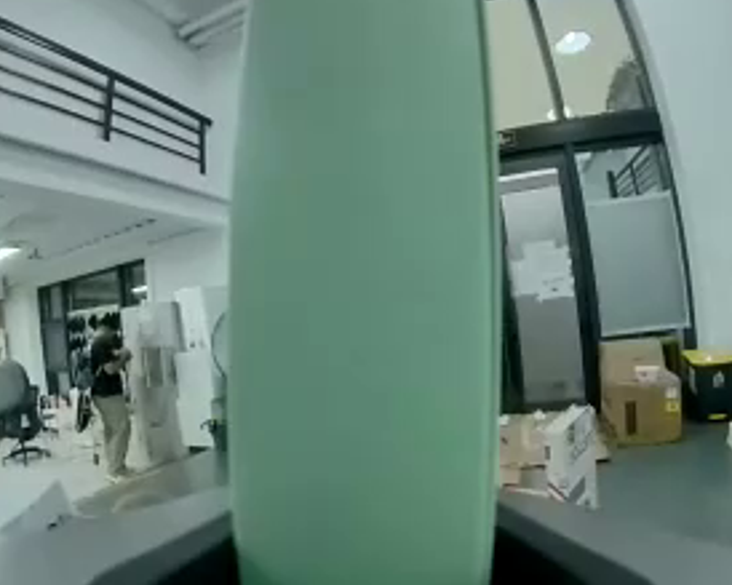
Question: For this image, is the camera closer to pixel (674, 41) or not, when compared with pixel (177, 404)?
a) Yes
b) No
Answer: a

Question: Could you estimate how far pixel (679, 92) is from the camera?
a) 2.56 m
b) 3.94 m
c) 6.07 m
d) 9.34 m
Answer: a

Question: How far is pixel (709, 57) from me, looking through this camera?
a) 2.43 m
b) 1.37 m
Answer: a

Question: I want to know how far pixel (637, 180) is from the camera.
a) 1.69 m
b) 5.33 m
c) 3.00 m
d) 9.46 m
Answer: c

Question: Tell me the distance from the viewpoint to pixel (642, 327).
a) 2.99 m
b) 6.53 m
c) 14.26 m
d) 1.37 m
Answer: a

